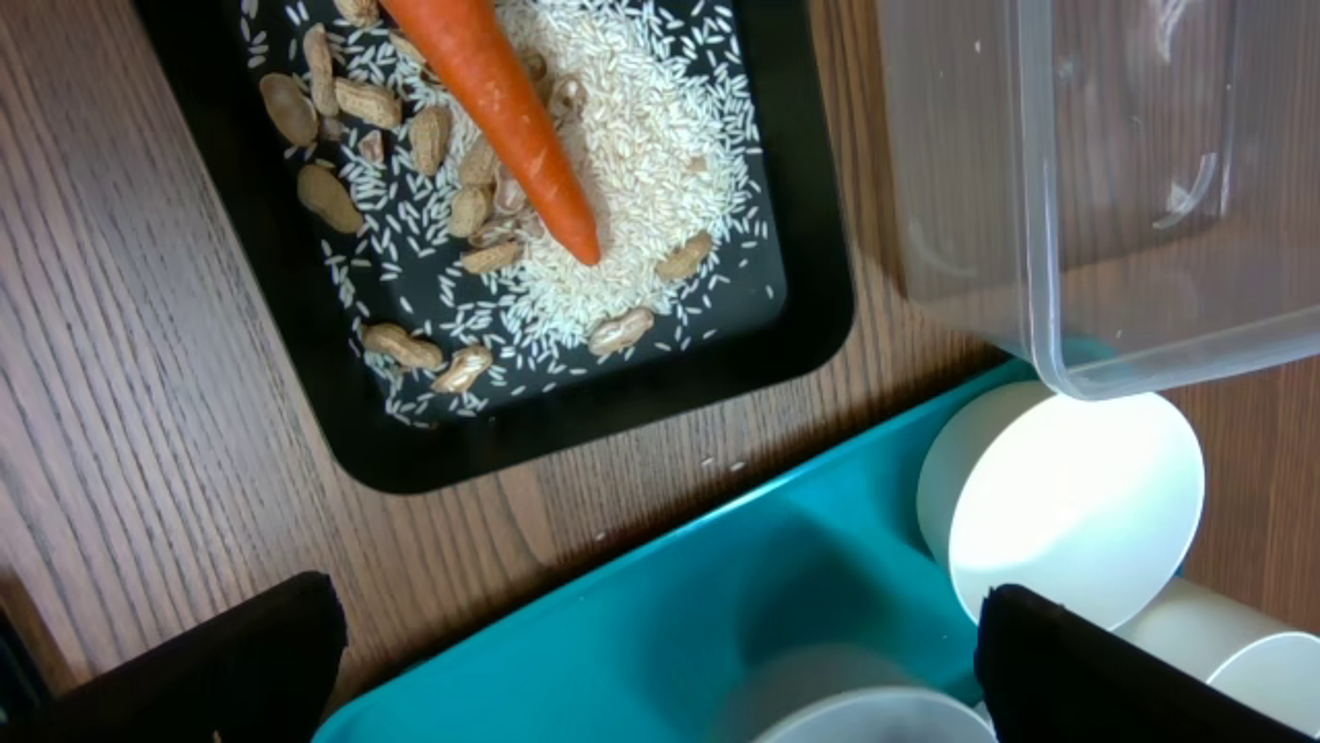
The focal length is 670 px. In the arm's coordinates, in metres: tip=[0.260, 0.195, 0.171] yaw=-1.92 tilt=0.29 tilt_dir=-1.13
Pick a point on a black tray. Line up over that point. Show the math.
Black tray: pixel (405, 461)
Where the gripper would land: (568, 347)
Offset right in the picture: about -0.060 m
Offset up in the picture: about -0.036 m
Picture right, in the arm's axes = (cos(yaw), sin(yaw)) = (cos(-1.92), sin(-1.92)) = (-0.342, -0.940)
Picture up, in the arm's axes = (-sin(yaw), cos(yaw)) = (0.940, -0.342)
Move = offset right * picture right + offset up * picture up = -0.060 * (-0.342, -0.940) + (-0.036) * (0.940, -0.342) = (-0.013, 0.069) m
New position = tip + move = (0.260, 0.195) + (-0.013, 0.069) = (0.247, 0.264) m
Distance to move = sqrt((-0.013)^2 + 0.069^2) = 0.070 m
Lined up before moving (within 0.02 m)? 0.070 >= 0.02, so no
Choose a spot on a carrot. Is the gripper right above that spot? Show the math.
Carrot: pixel (506, 91)
Where the gripper would land: (568, 347)
Offset right in the picture: about -0.020 m
Offset up in the picture: about 0.089 m
Picture right, in the arm's axes = (cos(yaw), sin(yaw)) = (cos(-1.92), sin(-1.92)) = (-0.342, -0.940)
Picture up, in the arm's axes = (-sin(yaw), cos(yaw)) = (0.940, -0.342)
Move = offset right * picture right + offset up * picture up = -0.020 * (-0.342, -0.940) + 0.089 * (0.940, -0.342) = (0.090, -0.012) m
New position = tip + move = (0.260, 0.195) + (0.090, -0.012) = (0.350, 0.183) m
Distance to move = sqrt(0.090^2 + (-0.012)^2) = 0.091 m
Lined up (within 0.02 m)? 0.091 >= 0.02, so no
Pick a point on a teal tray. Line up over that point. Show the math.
Teal tray: pixel (799, 568)
Where the gripper would land: (568, 347)
Offset right in the picture: about 0.104 m
Offset up in the picture: about -0.107 m
Picture right, in the arm's axes = (cos(yaw), sin(yaw)) = (cos(-1.92), sin(-1.92)) = (-0.342, -0.940)
Picture up, in the arm's axes = (-sin(yaw), cos(yaw)) = (0.940, -0.342)
Move = offset right * picture right + offset up * picture up = 0.104 * (-0.342, -0.940) + (-0.107) * (0.940, -0.342) = (-0.136, -0.061) m
New position = tip + move = (0.260, 0.195) + (-0.136, -0.061) = (0.124, 0.134) m
Distance to move = sqrt((-0.136)^2 + (-0.061)^2) = 0.149 m
Lined up before moving (within 0.02 m)? 0.149 >= 0.02, so no
